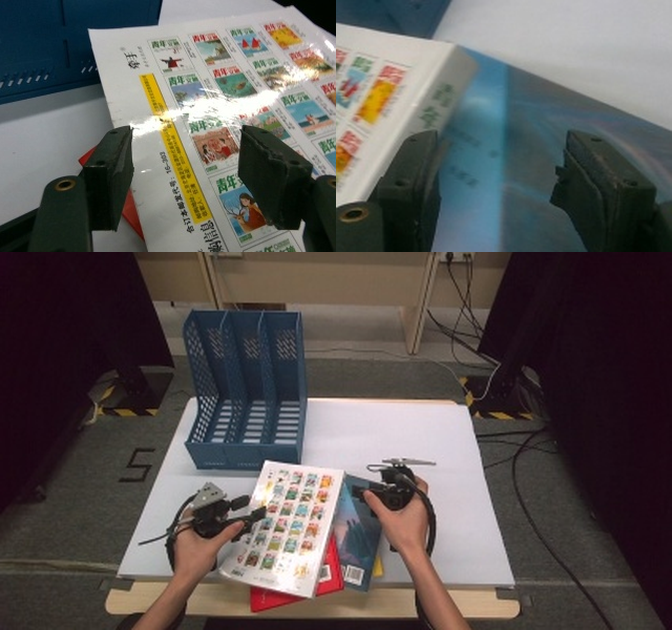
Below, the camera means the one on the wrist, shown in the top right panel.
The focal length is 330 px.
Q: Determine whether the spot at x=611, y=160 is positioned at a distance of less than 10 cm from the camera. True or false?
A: true
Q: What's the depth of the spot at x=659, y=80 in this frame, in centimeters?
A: 20.0
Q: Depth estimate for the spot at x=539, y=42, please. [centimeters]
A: 24.0
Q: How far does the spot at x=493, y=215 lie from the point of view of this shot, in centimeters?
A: 15.3
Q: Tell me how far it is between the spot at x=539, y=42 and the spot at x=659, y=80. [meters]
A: 0.082
